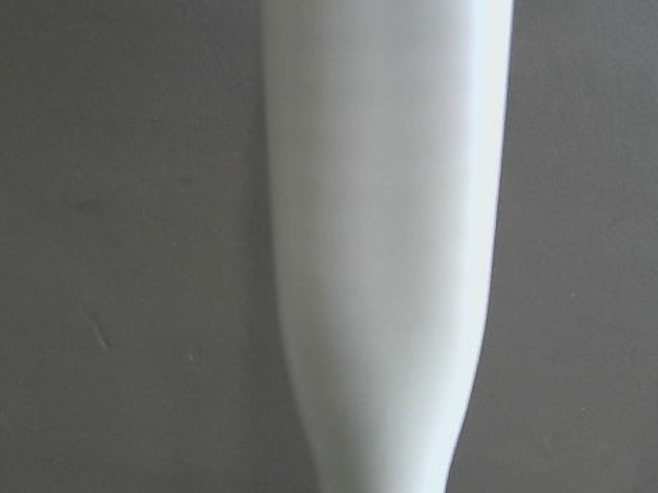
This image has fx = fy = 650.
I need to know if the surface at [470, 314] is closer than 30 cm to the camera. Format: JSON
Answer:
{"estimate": true}
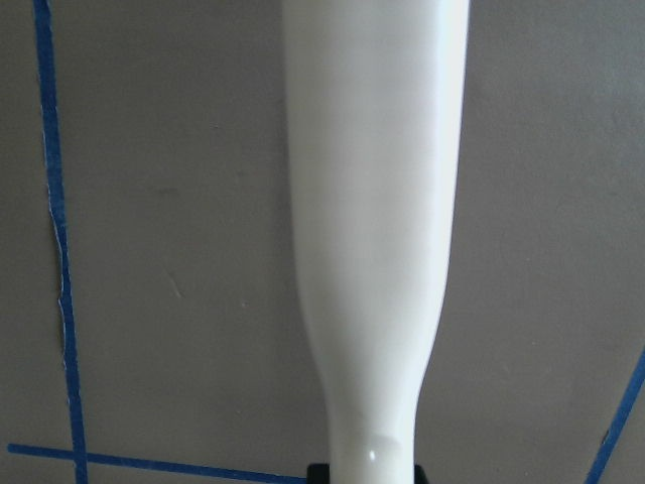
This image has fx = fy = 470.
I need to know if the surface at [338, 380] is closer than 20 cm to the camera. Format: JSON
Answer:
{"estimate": true}
